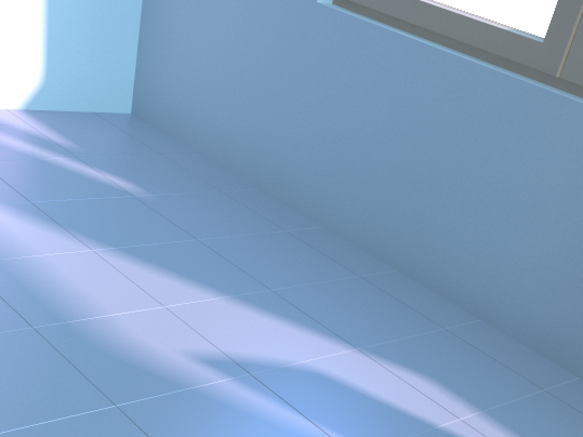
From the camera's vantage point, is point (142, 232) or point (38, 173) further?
point (38, 173)

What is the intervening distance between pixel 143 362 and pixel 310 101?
1.48 metres

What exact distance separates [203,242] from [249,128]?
78 cm

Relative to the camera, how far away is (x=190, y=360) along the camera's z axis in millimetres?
2261

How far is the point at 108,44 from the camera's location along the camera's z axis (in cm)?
399

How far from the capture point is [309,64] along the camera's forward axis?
3.40 metres

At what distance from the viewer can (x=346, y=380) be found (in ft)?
7.76

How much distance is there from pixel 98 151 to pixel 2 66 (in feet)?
1.75

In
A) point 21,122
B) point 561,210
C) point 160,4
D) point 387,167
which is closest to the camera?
point 561,210

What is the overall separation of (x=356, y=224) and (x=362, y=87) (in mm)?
459

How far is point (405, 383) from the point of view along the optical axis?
2.43m

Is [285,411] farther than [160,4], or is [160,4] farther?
[160,4]

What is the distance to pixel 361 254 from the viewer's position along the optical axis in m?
3.23

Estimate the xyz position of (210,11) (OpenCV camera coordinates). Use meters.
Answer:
(-0.31, -0.80, 3.75)

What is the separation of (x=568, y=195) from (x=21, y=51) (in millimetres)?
2151

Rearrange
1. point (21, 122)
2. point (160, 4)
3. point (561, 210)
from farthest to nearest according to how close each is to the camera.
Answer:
point (160, 4) → point (21, 122) → point (561, 210)

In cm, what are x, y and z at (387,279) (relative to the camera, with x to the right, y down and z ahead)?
(31, 20, 308)

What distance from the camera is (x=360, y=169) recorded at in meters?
3.26

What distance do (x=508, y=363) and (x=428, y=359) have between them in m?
0.26

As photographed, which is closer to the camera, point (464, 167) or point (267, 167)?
point (464, 167)

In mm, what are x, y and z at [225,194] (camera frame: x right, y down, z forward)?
(-239, -87, 3470)

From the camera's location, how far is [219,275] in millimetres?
2776

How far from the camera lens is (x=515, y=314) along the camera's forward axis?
2.87 m
